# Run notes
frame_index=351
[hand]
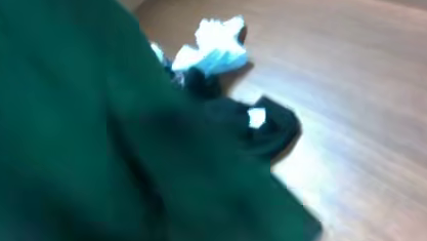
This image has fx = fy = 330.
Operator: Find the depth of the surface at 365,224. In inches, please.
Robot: 15.0
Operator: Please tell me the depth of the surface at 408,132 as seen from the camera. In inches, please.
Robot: 16.8
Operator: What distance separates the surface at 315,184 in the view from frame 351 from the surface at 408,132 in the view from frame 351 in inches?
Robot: 5.2
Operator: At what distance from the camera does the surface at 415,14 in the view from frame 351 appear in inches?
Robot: 20.9
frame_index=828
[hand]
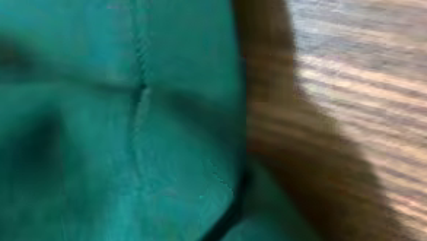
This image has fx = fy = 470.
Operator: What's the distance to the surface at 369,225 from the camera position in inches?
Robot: 4.2
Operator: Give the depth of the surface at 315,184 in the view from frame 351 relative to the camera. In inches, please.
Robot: 17.0
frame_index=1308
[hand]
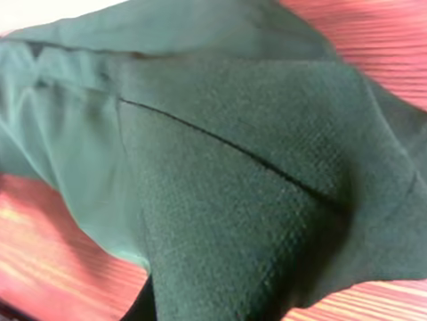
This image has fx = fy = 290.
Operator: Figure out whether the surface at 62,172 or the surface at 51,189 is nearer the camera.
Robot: surface at 62,172
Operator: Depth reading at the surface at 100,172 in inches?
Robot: 10.2
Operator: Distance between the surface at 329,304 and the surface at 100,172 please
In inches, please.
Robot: 8.6
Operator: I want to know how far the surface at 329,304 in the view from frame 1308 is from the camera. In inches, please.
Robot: 8.9
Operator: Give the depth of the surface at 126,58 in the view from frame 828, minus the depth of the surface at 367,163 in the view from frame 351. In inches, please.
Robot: -12.1
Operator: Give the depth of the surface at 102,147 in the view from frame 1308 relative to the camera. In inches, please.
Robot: 10.1
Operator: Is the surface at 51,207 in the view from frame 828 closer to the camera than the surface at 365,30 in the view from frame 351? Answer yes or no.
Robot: yes
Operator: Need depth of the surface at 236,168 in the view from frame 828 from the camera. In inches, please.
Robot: 4.2
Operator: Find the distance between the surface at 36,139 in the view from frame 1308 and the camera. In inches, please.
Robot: 10.5
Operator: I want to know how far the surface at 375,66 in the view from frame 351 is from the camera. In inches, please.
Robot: 19.8
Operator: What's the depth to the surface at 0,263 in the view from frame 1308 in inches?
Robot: 19.9
